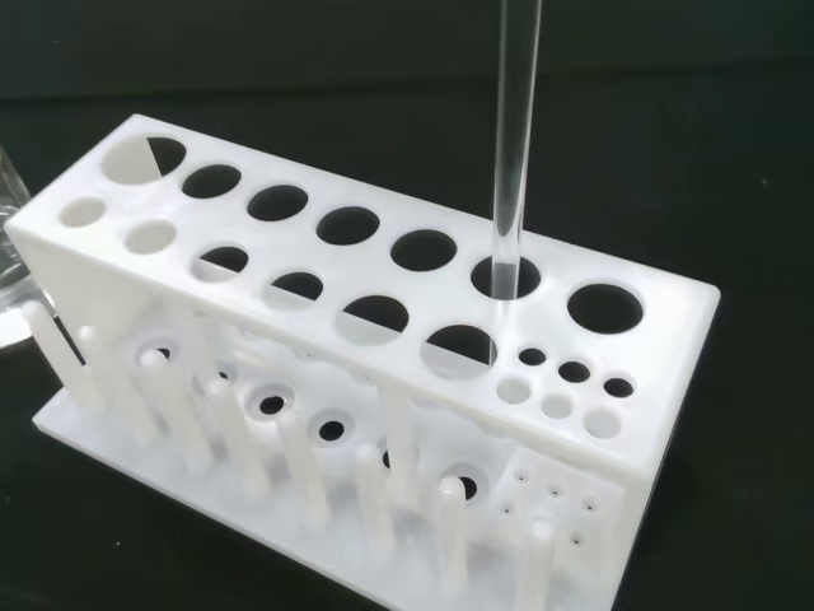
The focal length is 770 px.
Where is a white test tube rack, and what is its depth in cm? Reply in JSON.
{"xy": [382, 368], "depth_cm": 21.7}
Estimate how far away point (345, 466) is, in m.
0.292
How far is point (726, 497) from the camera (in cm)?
28.3
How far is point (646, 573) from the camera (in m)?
0.266
